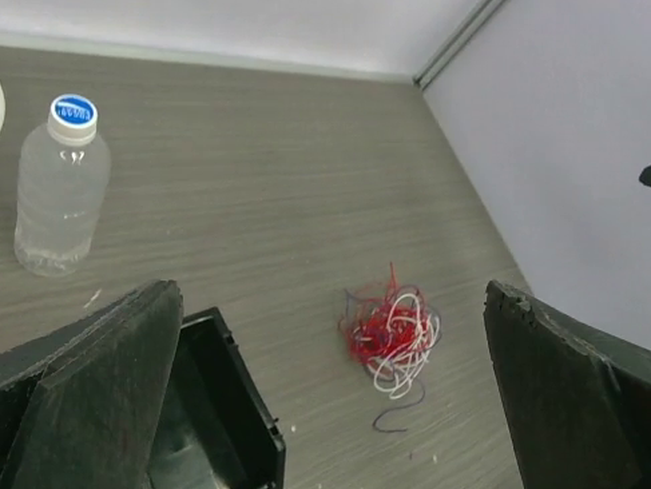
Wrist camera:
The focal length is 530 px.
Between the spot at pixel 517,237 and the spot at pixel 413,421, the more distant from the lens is the spot at pixel 517,237.
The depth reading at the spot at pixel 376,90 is 94.2 cm.
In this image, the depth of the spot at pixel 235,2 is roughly 71.4 cm.
